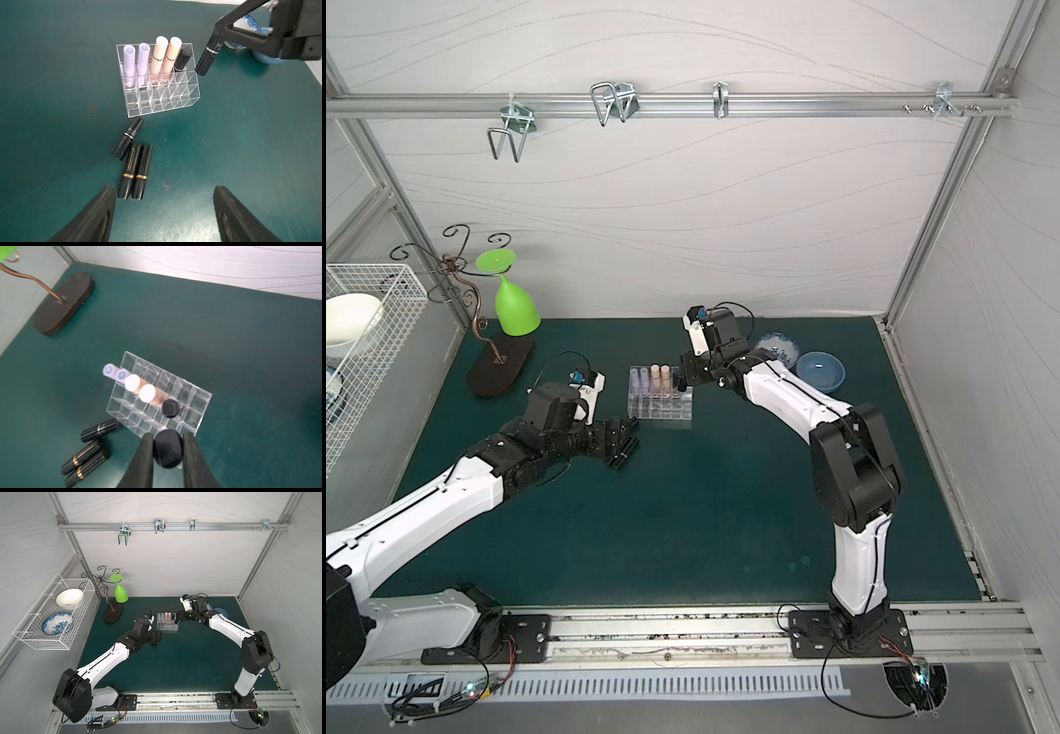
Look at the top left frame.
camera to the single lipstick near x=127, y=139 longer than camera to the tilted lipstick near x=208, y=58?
Yep.

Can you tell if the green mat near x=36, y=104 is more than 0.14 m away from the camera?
Yep.

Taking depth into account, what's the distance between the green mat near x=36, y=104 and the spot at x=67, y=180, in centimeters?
Taking depth into account, the green mat near x=36, y=104 and the spot at x=67, y=180 are 13.1 cm apart.

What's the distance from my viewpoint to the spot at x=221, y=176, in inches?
The estimated depth of the spot at x=221, y=176 from the camera is 10.5 in.

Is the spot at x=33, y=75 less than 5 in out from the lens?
Nope.

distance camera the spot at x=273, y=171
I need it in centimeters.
Relative to the camera, the spot at x=273, y=171 sits at a depth of 29.8 cm.

